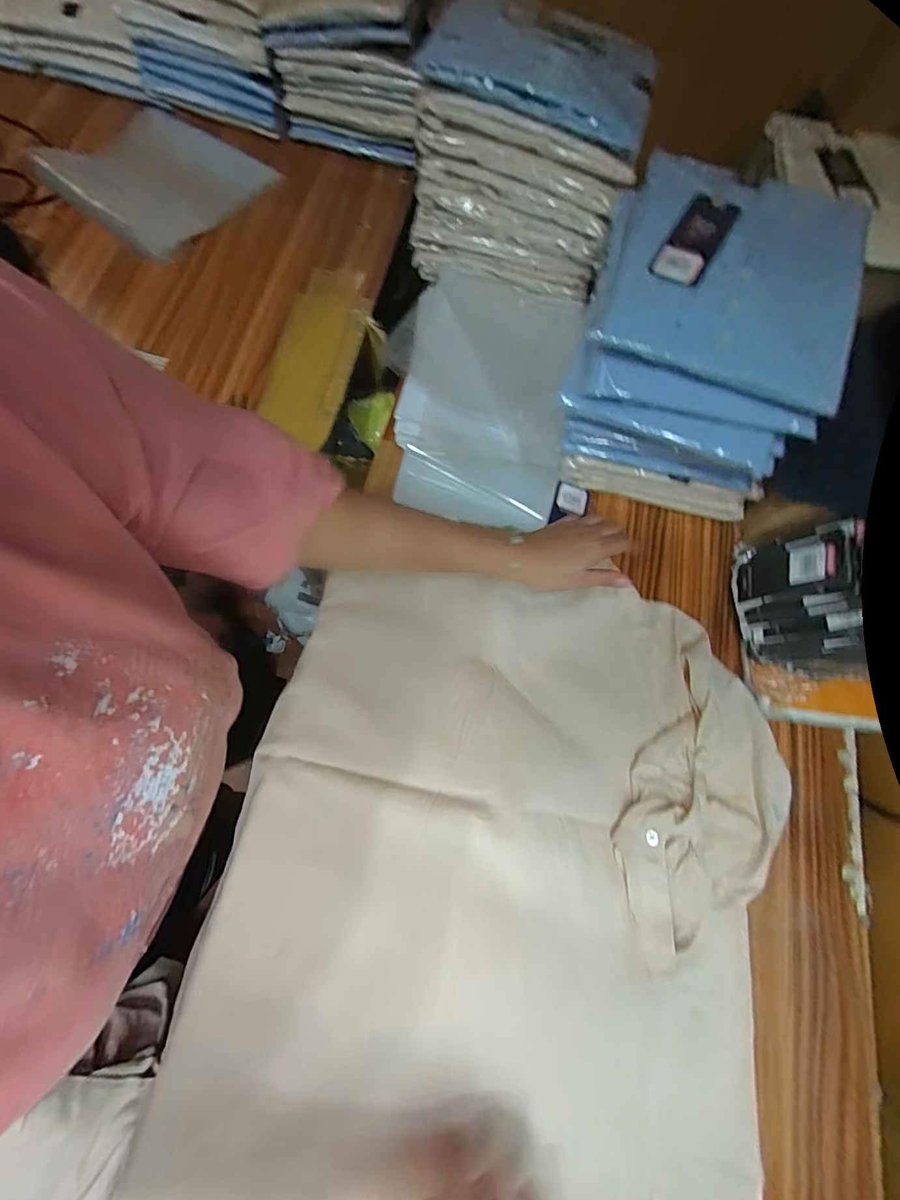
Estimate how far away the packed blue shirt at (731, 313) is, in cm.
41.5
